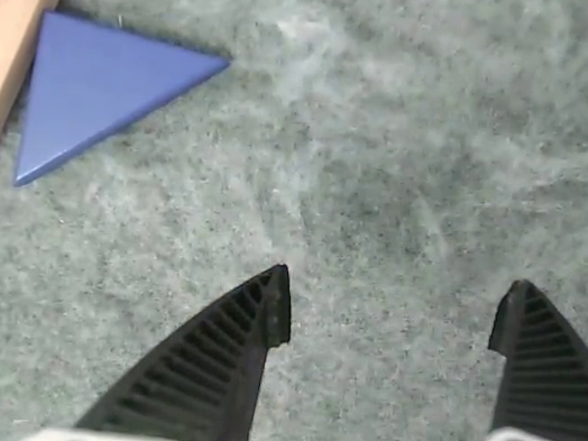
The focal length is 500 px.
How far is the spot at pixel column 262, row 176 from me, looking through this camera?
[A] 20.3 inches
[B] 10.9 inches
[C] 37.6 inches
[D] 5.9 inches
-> D
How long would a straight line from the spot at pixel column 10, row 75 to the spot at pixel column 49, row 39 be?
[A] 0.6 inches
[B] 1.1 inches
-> A
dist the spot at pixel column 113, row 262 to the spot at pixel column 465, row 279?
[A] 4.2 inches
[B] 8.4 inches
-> A
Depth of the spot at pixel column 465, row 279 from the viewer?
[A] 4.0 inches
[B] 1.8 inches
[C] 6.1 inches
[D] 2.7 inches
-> C
